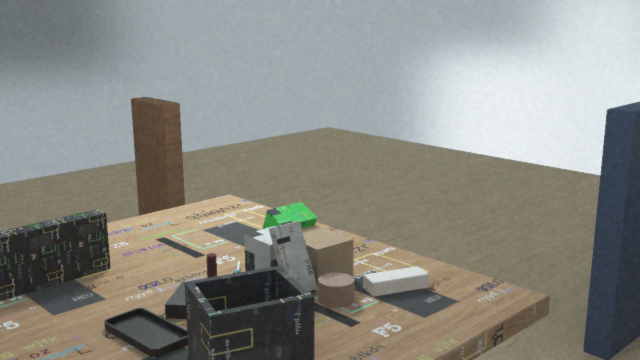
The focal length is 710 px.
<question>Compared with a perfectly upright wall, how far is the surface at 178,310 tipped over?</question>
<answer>Roughly 2°.</answer>
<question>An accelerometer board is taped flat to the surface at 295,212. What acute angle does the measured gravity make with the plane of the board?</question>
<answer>Roughly 67°.</answer>
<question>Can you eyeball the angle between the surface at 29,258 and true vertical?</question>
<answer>Roughly 0°.</answer>
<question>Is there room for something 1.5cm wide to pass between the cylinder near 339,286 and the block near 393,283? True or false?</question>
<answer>True.</answer>
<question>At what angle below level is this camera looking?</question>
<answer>Roughly 14°.</answer>
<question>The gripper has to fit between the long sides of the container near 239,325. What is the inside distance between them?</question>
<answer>Roughly 8.0cm.</answer>
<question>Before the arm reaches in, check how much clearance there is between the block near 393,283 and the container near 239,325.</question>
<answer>Roughly 15.9cm.</answer>
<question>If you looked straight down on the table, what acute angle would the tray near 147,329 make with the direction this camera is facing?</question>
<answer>Roughly 47°.</answer>
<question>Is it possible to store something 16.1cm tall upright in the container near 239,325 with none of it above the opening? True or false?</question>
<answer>False.</answer>
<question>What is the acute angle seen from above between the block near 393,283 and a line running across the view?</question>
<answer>Roughly 21°.</answer>
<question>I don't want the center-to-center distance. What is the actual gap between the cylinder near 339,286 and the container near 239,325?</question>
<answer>Roughly 9.5cm.</answer>
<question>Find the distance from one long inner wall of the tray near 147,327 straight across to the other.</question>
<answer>Roughly 5.1cm.</answer>
